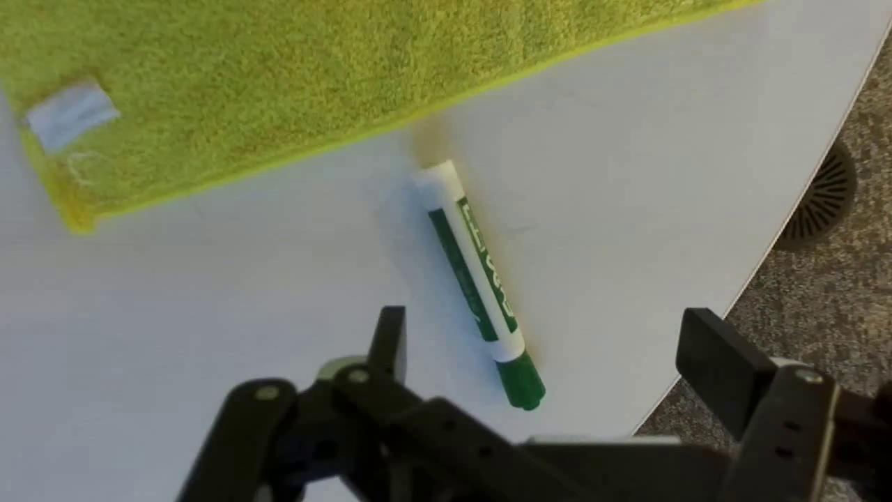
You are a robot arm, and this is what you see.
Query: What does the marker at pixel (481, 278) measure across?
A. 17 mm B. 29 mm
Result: A
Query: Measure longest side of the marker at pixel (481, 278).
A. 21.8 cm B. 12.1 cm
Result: B
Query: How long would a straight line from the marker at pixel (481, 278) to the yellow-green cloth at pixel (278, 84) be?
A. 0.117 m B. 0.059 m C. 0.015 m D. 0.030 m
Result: A
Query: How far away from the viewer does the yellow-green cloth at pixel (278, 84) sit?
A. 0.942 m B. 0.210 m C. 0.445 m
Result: B
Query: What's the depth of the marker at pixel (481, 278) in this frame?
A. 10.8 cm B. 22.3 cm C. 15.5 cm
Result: B
